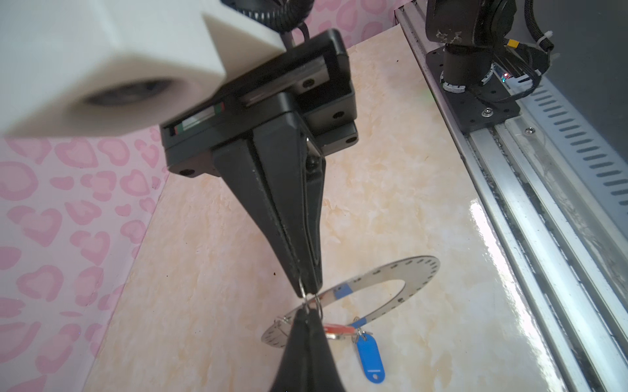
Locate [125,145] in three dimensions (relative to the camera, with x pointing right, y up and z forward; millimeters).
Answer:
(-496, 130, 606)

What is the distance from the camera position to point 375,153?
382 mm

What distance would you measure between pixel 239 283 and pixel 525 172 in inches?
16.90

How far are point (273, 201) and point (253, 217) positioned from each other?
0.48 inches

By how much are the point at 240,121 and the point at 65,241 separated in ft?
1.993

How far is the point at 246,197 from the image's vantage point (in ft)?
0.341

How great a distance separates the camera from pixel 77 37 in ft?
0.104

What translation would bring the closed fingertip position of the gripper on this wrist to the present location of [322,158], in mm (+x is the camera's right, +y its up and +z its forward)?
(12, 73, 49)

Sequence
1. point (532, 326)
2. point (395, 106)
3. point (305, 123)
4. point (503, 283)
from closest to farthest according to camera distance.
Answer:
point (305, 123), point (532, 326), point (503, 283), point (395, 106)

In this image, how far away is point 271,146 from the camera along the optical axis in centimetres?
9.6

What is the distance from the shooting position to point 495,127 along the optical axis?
31.3 centimetres

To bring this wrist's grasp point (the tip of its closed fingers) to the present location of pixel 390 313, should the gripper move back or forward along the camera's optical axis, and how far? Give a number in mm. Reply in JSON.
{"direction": "forward", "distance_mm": 168}

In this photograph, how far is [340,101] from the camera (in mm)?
110

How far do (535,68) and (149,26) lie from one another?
1.575 ft

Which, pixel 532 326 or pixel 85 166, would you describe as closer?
pixel 532 326

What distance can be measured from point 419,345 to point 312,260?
214mm

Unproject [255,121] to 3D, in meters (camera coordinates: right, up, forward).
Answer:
(-0.022, 0.031, 0.097)

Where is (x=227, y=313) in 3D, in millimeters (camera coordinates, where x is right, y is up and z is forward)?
(-126, -178, 357)

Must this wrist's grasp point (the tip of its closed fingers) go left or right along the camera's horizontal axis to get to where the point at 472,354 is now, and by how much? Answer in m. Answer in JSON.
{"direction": "right", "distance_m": 0.166}

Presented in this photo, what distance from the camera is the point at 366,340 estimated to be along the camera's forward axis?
0.251 metres

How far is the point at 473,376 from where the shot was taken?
8.28 inches

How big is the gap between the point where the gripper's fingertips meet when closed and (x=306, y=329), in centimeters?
1.6

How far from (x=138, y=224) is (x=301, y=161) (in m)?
0.674

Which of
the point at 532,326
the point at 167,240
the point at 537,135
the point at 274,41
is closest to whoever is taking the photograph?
the point at 274,41

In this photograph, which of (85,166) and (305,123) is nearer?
(305,123)

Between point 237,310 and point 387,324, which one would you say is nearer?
point 387,324

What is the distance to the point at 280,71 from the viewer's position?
0.324ft
